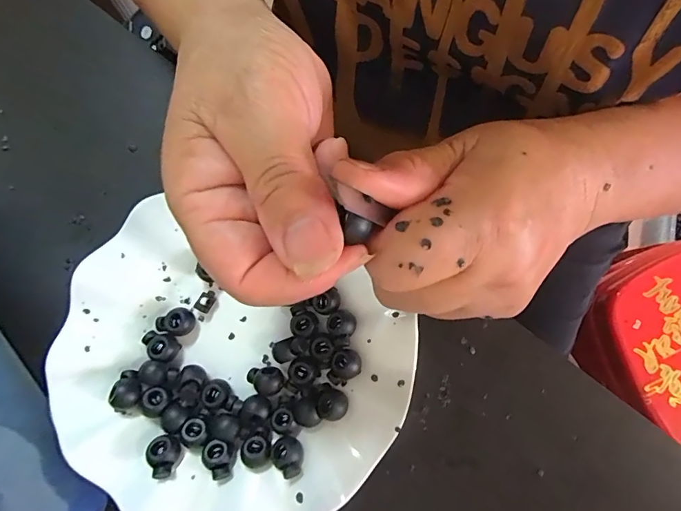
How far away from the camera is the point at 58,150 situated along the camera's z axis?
0.287 m

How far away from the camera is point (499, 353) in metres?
0.232

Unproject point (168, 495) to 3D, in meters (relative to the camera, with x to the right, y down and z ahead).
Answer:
(-0.085, 0.121, 0.218)

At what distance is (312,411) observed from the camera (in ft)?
0.719

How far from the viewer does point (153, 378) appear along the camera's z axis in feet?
0.770

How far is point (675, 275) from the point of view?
0.493m

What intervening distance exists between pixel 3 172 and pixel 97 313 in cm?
12.4

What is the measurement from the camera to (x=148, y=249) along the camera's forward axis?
0.250 meters

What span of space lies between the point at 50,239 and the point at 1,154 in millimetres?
71

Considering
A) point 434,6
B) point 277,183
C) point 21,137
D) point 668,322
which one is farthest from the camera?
point 668,322

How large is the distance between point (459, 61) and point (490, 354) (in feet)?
0.525

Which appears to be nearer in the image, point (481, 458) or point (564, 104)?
point (564, 104)

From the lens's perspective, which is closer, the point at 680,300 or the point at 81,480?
the point at 81,480

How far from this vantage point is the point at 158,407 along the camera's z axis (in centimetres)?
22.8

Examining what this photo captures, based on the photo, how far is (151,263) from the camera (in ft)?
0.823

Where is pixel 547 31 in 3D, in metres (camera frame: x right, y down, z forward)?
(0.088, -0.095, 0.168)

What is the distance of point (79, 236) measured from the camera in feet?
0.896

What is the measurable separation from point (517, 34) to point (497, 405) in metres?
0.190

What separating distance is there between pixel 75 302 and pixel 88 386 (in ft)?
0.148

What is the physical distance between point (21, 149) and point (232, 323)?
0.184 meters

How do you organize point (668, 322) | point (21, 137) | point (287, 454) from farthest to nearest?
1. point (668, 322)
2. point (21, 137)
3. point (287, 454)

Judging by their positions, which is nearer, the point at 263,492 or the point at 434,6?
the point at 434,6

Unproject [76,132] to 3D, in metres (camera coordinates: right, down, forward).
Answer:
(-0.170, -0.080, 0.288)
